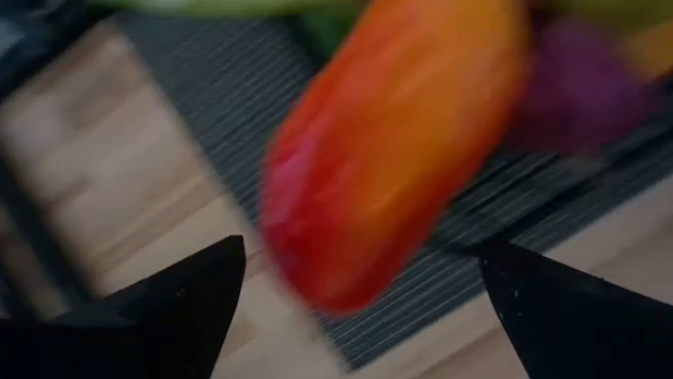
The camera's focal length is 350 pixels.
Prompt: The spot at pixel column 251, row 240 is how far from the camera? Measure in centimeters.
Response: Depth: 28.6 cm.

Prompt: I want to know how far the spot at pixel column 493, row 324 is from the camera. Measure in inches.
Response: Looks like 10.4 in.

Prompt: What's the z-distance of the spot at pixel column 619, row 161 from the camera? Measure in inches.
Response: Somewhere near 9.9 in.

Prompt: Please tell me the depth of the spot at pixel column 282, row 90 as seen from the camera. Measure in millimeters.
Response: Looks like 279 mm.

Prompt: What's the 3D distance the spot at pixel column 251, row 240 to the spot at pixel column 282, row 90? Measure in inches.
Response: Around 4.8 in, point to point.

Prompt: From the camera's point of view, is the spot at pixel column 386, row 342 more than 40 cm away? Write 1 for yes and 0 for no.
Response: 0

